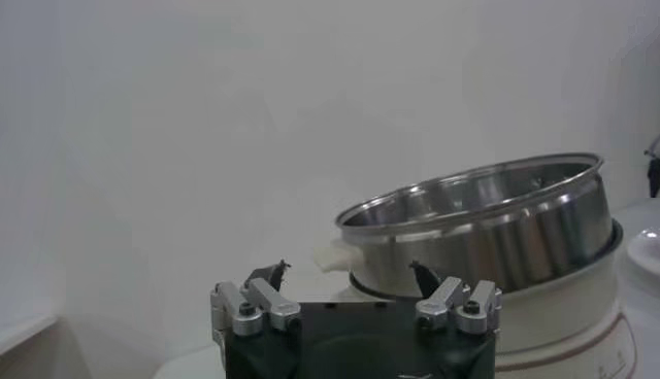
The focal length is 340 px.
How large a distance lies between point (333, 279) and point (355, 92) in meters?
0.398

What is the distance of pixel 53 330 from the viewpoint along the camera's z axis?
0.682 metres

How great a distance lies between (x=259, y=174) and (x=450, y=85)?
0.441 metres

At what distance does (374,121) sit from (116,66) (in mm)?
513

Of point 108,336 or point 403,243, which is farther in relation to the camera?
point 108,336

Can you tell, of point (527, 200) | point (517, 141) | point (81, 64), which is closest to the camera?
point (527, 200)

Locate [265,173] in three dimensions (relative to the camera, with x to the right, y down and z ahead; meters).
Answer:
(-0.135, -0.036, 0.694)

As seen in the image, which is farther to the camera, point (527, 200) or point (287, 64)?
point (287, 64)

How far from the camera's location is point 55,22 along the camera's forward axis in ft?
2.035

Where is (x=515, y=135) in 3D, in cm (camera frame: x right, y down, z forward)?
(40.6, -12.3, 74.6)

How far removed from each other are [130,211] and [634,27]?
1152mm

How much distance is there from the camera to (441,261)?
28.5cm

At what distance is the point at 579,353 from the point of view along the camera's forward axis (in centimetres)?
28.1

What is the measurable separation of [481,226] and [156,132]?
0.623m

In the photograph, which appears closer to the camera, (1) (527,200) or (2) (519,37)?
(1) (527,200)

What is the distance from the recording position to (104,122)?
0.649 metres

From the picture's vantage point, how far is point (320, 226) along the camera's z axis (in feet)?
2.362

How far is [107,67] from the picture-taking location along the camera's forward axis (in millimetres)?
639

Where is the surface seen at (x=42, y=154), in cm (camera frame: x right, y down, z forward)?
(-55.3, -6.9, 64.2)

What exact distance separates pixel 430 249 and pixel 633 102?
82.1 cm

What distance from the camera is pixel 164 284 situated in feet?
2.289

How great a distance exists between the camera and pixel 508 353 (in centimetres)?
28.5

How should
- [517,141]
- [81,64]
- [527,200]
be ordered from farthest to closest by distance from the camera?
[517,141]
[81,64]
[527,200]
